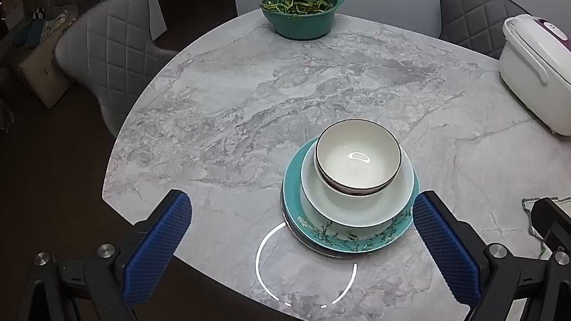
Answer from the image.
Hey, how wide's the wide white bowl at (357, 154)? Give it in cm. Maybe 11.4cm.
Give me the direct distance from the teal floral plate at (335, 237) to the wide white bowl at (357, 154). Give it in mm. roughly 120mm
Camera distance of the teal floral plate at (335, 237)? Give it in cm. About 35.0cm from the camera.
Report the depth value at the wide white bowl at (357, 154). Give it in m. That's 0.354m.
